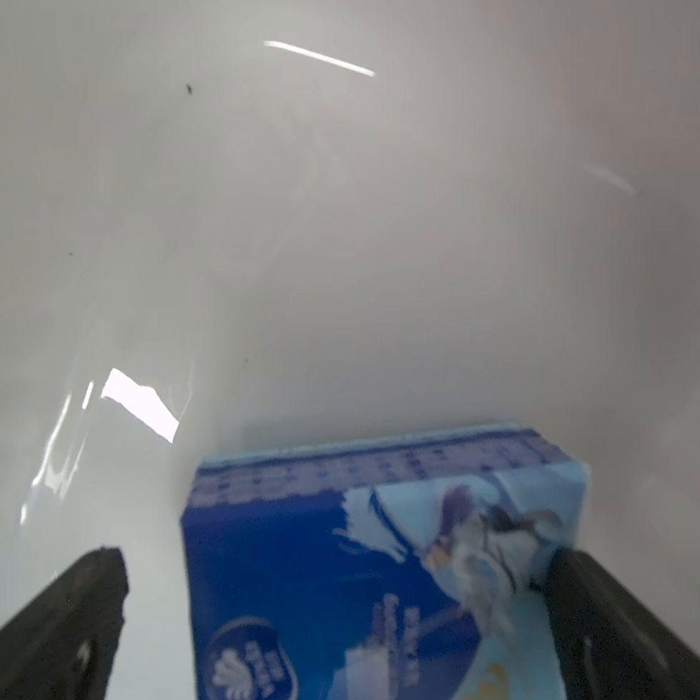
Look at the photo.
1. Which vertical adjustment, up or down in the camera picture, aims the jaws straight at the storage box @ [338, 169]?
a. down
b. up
b
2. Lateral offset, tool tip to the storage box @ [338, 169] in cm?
0.1 cm left
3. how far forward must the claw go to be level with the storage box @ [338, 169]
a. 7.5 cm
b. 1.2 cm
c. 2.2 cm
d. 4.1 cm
d
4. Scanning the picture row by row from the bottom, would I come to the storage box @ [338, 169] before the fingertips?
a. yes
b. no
b
